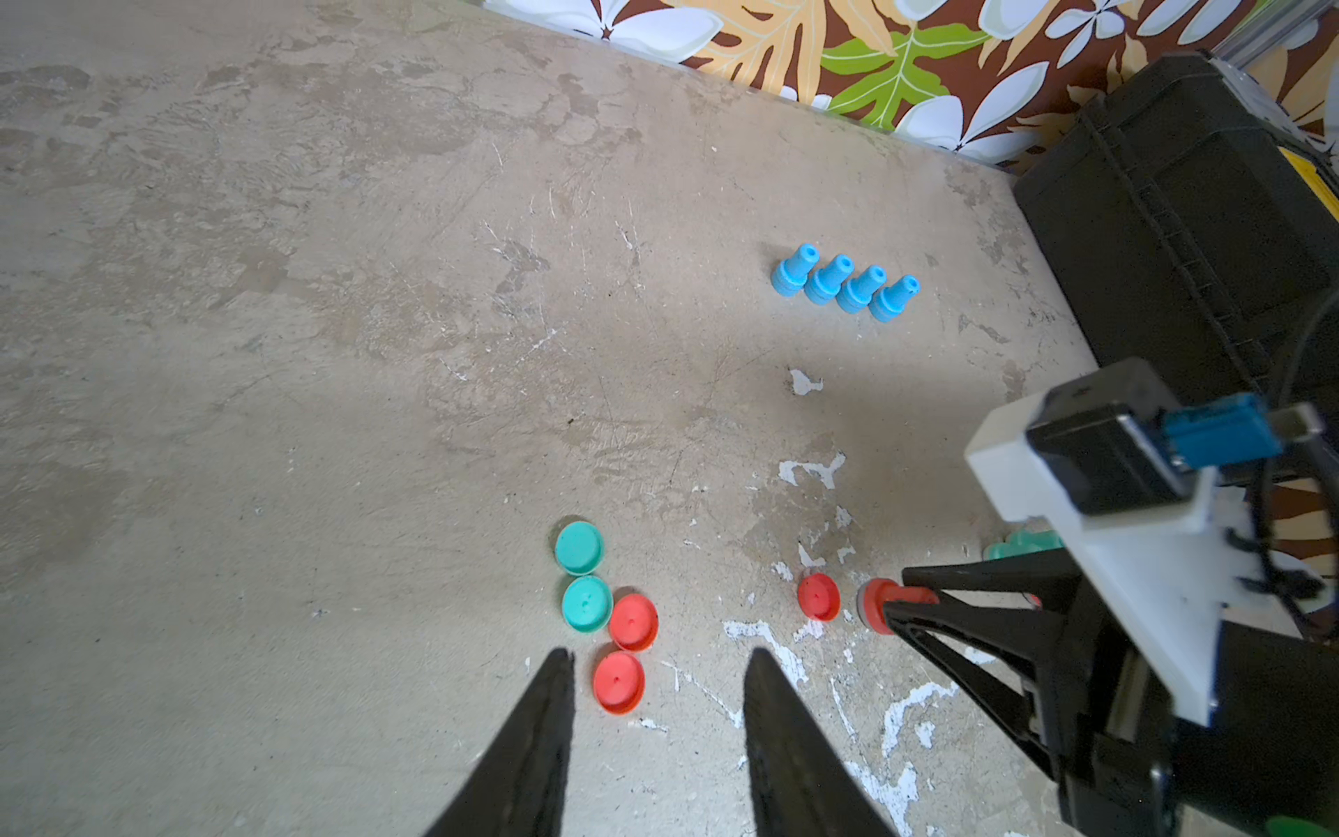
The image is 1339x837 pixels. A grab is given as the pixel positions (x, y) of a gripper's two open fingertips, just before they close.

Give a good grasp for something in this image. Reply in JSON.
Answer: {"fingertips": [[757, 263], [814, 305]]}

